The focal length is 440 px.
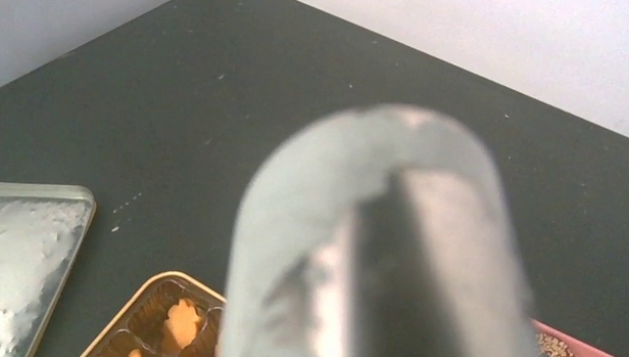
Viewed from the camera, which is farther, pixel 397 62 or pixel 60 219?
pixel 397 62

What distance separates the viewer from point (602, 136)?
1.514 feet

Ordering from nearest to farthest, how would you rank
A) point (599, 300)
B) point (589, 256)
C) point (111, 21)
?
point (599, 300) < point (589, 256) < point (111, 21)

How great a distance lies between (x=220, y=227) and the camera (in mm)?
386

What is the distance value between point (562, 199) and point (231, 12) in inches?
18.92

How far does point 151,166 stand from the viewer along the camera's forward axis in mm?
432

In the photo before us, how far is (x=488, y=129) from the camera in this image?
0.468 m

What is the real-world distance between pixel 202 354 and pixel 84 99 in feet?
1.161

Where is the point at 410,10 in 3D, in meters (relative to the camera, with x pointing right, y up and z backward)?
(0.120, 0.209, -0.557)

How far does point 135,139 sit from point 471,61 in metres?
0.401

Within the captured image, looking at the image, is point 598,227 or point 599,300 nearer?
point 599,300

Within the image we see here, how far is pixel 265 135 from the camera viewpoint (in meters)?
0.461

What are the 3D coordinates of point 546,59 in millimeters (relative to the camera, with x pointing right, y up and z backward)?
(254, 129, -486)

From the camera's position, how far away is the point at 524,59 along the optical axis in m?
0.502

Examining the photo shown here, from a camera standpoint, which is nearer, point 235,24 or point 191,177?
point 191,177

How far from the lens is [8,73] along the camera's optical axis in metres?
0.579

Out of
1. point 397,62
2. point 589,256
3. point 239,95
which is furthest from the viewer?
point 397,62

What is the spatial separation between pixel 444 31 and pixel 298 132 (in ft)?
0.767

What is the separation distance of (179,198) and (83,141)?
0.138 meters

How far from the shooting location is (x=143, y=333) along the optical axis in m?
0.289

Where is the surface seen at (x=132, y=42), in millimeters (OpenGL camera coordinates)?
(-239, 178, -577)

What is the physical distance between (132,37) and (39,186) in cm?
26.6

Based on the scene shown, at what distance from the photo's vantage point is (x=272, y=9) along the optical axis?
63.1 centimetres
